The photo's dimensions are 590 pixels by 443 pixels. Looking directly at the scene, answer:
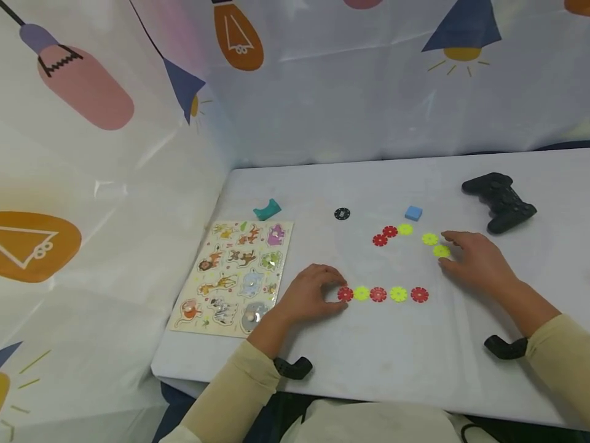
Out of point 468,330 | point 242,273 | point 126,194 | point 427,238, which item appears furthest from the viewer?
point 242,273

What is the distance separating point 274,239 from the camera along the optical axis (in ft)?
2.238

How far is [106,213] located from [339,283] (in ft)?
1.401

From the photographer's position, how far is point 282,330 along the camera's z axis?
1.577ft

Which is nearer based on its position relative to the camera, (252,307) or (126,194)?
(126,194)

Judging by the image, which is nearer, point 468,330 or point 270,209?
point 468,330

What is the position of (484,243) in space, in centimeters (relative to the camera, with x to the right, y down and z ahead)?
(32.6, 4.3, 45.4)

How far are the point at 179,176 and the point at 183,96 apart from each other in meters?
0.178

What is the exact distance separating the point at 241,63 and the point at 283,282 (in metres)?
0.510

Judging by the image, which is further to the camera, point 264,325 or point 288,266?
point 288,266

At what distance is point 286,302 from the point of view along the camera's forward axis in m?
0.496

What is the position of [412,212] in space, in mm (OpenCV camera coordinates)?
(264, -22, 611)

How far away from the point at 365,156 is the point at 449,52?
1.021 ft

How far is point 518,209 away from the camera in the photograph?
51.0 centimetres

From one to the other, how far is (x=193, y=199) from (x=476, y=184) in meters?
0.640

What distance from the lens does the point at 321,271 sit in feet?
1.774

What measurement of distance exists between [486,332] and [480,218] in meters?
0.257

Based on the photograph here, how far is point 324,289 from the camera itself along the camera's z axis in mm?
568

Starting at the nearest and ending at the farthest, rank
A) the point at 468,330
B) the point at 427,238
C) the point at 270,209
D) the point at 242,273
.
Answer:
the point at 468,330
the point at 427,238
the point at 242,273
the point at 270,209

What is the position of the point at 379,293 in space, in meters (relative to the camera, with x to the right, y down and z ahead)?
(0.165, 0.157, 0.537)

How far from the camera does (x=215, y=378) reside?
0.438 meters

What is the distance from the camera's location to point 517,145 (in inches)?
24.95

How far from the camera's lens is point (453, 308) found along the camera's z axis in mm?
485
